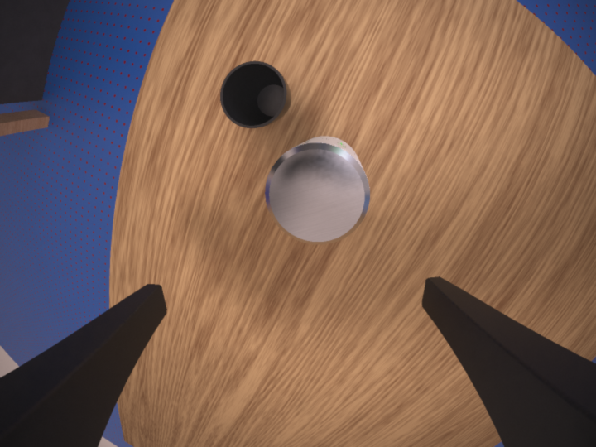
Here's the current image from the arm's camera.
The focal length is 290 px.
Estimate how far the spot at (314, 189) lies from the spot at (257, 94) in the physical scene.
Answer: Approx. 14.5 centimetres
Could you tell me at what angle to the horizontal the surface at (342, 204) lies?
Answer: Approx. 0 degrees
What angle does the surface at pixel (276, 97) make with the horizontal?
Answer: Approx. 0 degrees
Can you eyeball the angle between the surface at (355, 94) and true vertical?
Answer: Approx. 90 degrees
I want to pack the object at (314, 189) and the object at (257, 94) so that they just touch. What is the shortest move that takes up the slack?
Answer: Approx. 2.7 centimetres
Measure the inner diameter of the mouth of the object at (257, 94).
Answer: Approx. 5.1 centimetres
